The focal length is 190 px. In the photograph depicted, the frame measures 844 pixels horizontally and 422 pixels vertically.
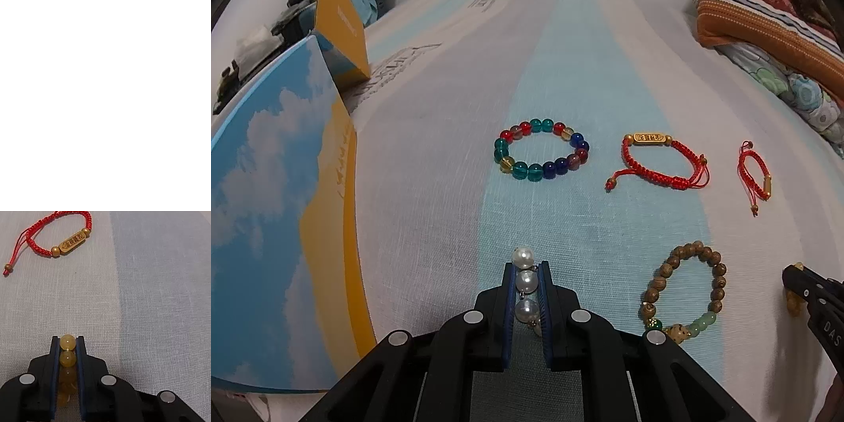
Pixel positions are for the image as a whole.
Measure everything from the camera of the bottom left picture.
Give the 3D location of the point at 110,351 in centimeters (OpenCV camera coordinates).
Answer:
(0.4, 2.3, 12.6)

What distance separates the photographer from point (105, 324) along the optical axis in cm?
13.2

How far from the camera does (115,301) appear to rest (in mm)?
141

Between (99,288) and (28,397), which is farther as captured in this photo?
(99,288)

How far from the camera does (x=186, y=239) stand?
19.0cm

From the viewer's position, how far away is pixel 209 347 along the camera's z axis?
0.469ft

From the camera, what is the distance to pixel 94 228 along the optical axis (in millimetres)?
167

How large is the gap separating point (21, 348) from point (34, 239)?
0.10 meters

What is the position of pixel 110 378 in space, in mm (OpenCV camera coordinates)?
(3, 26, 79)

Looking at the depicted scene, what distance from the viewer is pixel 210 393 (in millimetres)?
128

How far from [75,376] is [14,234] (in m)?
0.13

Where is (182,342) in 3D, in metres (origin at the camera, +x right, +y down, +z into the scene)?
(0.060, 0.021, 0.140)

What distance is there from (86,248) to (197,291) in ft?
0.35

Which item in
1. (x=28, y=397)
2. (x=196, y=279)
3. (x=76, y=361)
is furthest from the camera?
(x=196, y=279)

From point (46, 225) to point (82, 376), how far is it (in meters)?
0.14

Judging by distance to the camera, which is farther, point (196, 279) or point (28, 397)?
point (196, 279)

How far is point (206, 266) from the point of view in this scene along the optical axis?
0.18m

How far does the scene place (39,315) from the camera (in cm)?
12.5

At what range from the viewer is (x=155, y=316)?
143 millimetres

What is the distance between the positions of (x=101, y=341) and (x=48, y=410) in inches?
2.73

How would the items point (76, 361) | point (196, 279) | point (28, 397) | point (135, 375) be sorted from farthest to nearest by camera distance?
1. point (196, 279)
2. point (135, 375)
3. point (76, 361)
4. point (28, 397)

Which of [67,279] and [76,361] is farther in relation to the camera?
[67,279]

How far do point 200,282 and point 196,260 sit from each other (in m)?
0.03
